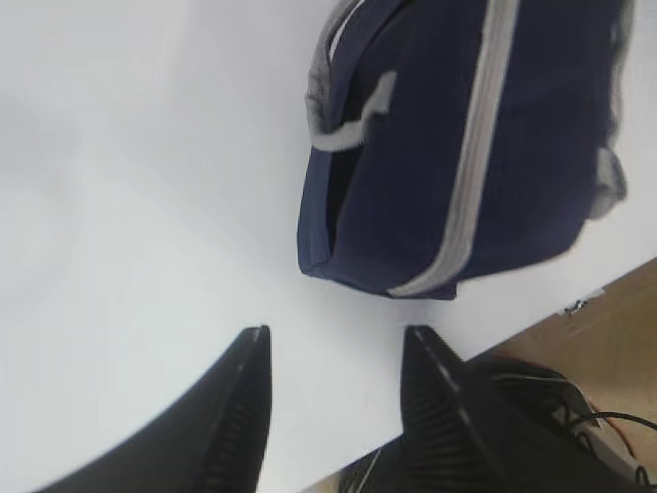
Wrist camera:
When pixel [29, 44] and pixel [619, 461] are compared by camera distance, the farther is pixel [619, 461].
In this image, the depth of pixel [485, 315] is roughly 0.454 m.
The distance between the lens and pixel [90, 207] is 0.450 m.
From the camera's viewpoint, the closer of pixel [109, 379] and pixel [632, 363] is pixel [109, 379].
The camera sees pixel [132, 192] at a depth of 0.456 m.
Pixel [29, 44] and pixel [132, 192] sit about 0.178 m from each other.
